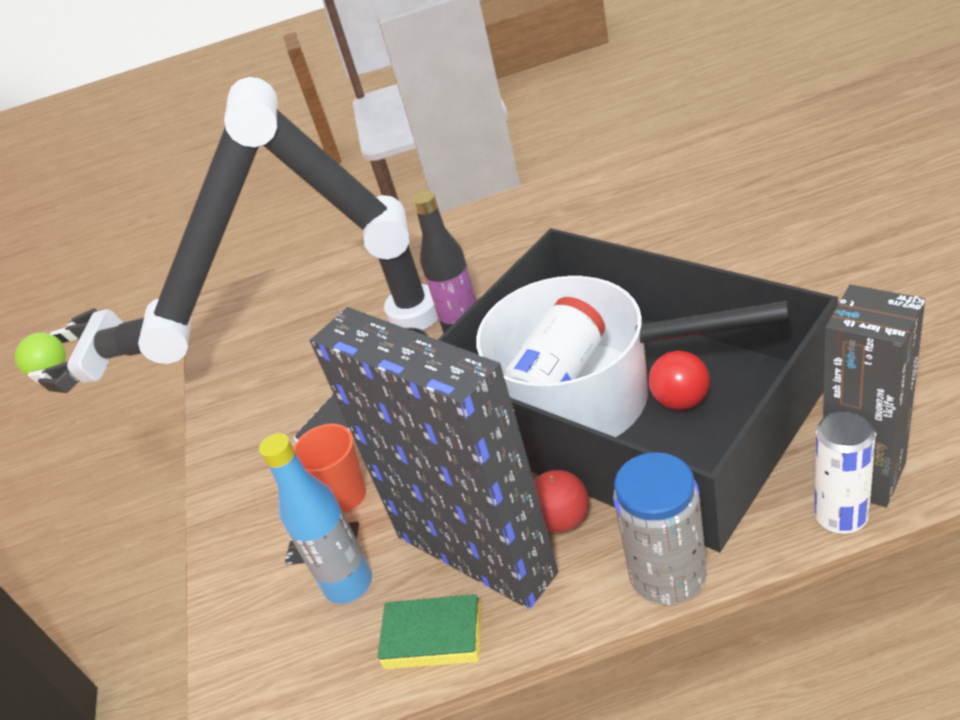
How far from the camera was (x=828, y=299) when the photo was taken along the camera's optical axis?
1.057 metres

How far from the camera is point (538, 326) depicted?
3.718ft

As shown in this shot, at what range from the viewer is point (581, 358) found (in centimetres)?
111.7

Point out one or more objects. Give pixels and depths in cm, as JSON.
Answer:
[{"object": "bottle", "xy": [316, 525], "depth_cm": 95.2}]

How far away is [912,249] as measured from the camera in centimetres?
126.6

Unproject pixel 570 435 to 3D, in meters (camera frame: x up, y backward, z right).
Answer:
(-0.082, -1.012, 0.098)

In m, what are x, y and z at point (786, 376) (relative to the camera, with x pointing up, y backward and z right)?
(-0.018, -0.987, 0.325)

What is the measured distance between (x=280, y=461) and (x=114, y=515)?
1772 mm

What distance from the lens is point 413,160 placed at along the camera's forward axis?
140.04 inches

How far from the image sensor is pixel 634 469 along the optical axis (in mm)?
891

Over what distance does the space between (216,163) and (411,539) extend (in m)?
0.526

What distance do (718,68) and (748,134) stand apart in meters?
2.172

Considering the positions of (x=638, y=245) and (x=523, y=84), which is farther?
(x=523, y=84)

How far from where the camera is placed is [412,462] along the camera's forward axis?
3.023ft

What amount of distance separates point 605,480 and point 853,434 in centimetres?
26.6

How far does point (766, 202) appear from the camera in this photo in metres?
1.419

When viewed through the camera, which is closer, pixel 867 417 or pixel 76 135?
pixel 867 417

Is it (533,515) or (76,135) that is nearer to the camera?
(533,515)
